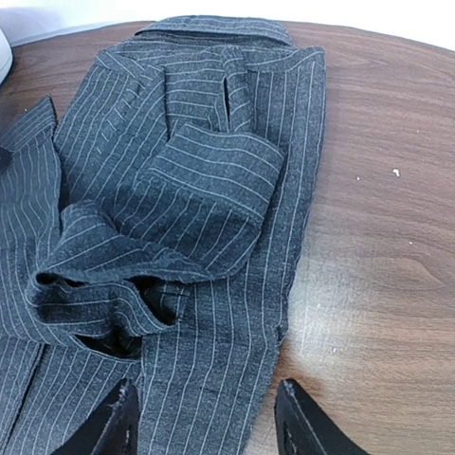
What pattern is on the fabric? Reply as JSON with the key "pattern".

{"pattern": "stripes"}

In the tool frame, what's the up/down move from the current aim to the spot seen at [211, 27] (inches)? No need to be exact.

Up: 6 in.

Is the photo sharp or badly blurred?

Fairly sharp

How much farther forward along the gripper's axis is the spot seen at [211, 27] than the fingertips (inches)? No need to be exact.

10 in.

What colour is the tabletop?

The tabletop is brown.

